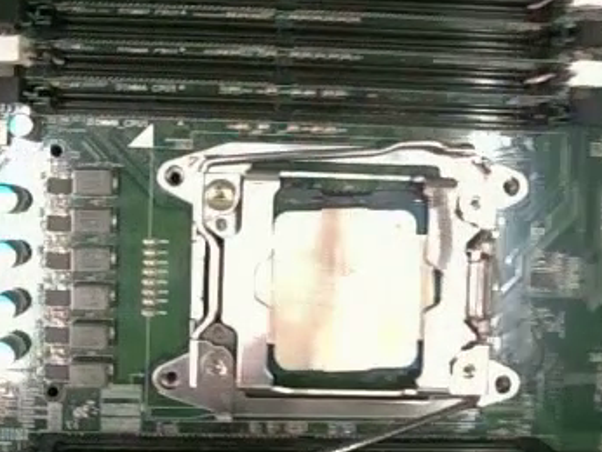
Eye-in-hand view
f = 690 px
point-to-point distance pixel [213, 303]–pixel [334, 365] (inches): 1.5
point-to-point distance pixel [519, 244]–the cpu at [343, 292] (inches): 2.2
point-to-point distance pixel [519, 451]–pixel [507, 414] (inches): 0.4
